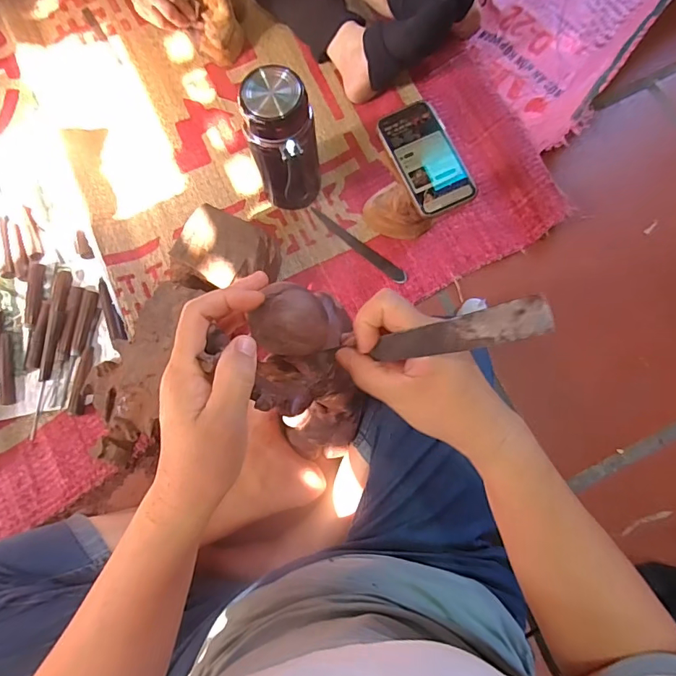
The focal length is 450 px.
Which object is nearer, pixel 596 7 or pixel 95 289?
pixel 95 289

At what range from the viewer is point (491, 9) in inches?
31.73

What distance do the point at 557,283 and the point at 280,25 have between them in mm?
661

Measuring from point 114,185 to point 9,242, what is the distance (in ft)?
0.619

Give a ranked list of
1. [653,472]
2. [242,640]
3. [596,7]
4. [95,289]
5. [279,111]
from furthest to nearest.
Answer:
[596,7] > [95,289] > [653,472] > [279,111] > [242,640]

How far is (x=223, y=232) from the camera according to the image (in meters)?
0.648

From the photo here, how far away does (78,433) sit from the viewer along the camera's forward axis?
67.6 cm

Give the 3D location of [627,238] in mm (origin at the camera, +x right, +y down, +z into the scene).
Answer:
(460, -158, 722)

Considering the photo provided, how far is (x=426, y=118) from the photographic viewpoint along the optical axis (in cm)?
57.9

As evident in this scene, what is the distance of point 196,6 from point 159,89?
5.73 inches

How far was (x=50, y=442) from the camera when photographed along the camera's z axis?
2.233 ft

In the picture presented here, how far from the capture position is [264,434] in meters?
0.596

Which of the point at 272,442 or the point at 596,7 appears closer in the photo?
the point at 272,442

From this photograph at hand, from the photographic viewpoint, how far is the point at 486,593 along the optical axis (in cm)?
44.6

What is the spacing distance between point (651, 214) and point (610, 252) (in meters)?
0.097

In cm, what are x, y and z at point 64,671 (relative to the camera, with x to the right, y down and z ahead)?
(-16.1, 19.7, 26.5)

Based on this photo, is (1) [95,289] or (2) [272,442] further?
(1) [95,289]

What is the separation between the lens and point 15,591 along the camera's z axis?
44.5 centimetres

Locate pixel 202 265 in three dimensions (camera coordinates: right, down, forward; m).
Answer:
(-0.192, -0.102, 0.643)

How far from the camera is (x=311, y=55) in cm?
81.5

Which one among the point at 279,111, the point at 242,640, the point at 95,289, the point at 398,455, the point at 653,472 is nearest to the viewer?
the point at 242,640

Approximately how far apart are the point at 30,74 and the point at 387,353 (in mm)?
916

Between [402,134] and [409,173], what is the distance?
5.3 centimetres
